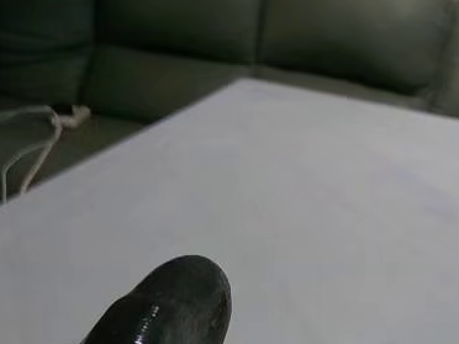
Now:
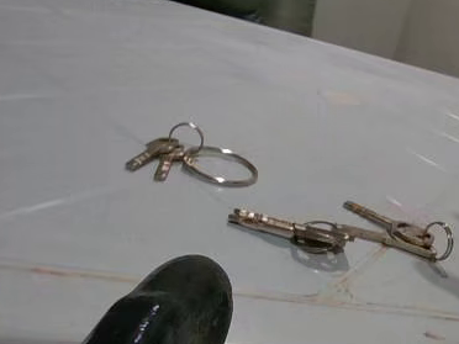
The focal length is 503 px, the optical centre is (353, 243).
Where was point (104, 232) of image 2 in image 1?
out of view
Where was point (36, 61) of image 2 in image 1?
[230, 224]
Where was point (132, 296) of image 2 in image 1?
on the gripper
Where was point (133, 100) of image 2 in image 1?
[327, 280]
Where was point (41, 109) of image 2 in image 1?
[232, 317]
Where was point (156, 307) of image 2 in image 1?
on the gripper
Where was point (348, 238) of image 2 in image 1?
out of view
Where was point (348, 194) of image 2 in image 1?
out of view
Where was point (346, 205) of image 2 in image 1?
out of view
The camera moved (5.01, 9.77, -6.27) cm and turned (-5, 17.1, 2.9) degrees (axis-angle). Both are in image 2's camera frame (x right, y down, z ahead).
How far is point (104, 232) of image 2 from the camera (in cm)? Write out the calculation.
Match in image 1: out of view, so can't triangulate
Depth by eye ≈ 20.0 cm
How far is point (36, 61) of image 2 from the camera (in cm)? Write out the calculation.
Match in image 1: (230, 224)
Lens distortion: too large to triangulate
Depth by eye ≈ 35.7 cm
